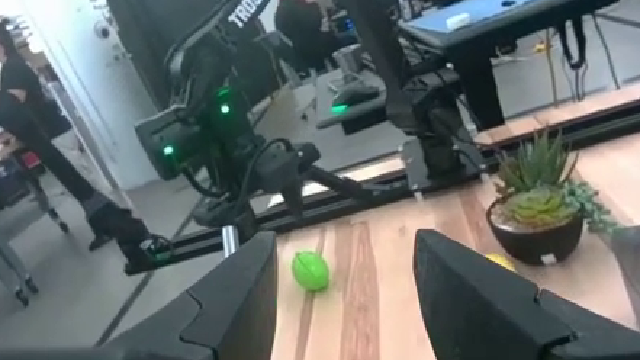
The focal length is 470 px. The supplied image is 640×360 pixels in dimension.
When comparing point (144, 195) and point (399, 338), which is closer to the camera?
point (399, 338)

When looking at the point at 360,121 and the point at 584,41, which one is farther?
the point at 584,41

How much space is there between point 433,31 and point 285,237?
0.68 m

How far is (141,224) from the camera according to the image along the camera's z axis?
2.971 ft

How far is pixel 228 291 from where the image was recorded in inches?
2.92

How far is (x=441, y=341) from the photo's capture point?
0.303 ft

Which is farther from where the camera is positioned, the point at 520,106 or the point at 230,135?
the point at 520,106

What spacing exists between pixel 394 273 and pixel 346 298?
71mm

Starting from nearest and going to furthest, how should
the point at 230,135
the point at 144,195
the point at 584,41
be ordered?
the point at 230,135
the point at 584,41
the point at 144,195

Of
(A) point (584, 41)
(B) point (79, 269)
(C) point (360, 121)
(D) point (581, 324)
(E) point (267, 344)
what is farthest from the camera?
(B) point (79, 269)

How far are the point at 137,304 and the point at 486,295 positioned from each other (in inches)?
111.31

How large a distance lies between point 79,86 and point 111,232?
11.598ft

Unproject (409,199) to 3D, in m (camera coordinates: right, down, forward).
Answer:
(0.147, 0.032, 0.786)

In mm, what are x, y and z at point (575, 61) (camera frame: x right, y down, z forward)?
(801, -372, 1495)

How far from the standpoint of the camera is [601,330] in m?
0.06

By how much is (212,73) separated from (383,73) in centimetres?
27.5

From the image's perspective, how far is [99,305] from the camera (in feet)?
9.05

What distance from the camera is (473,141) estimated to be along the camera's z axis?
0.80 metres

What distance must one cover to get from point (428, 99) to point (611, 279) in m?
0.35

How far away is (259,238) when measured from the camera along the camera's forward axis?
0.10m

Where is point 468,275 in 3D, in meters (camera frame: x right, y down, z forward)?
(0.025, 0.016, 0.082)

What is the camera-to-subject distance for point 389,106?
74.7 cm

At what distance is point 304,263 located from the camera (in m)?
0.65
